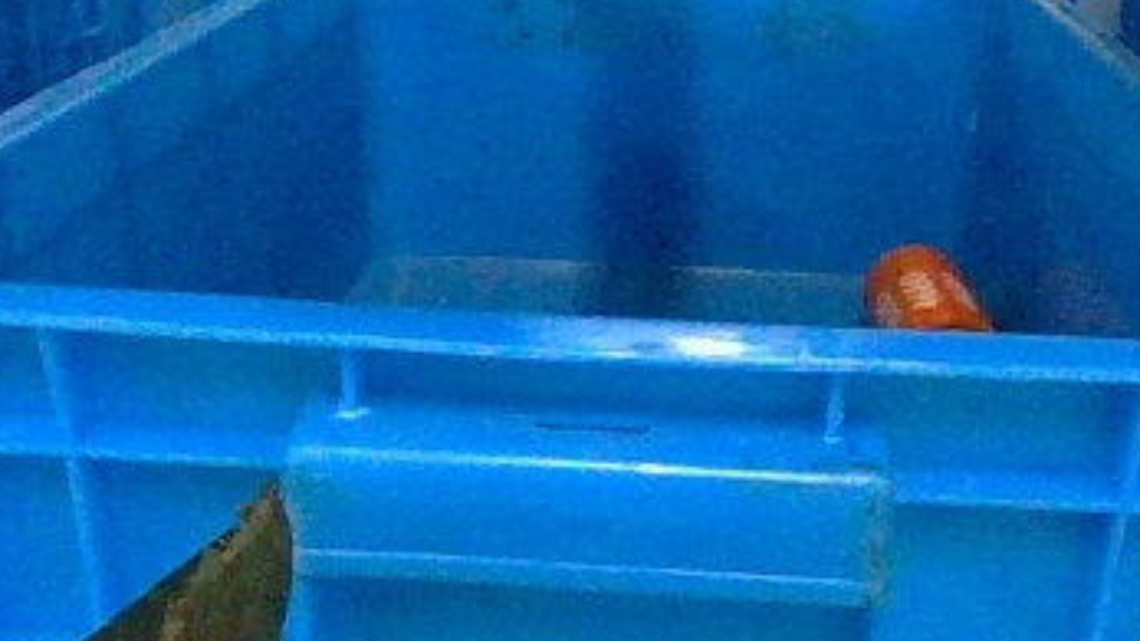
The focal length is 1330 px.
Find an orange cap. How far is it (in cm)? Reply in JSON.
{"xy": [914, 287], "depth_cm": 54.9}
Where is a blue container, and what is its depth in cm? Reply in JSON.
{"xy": [668, 537], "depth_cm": 22.8}
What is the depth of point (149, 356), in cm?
22.9
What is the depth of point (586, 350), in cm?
22.1
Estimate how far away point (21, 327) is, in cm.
22.9
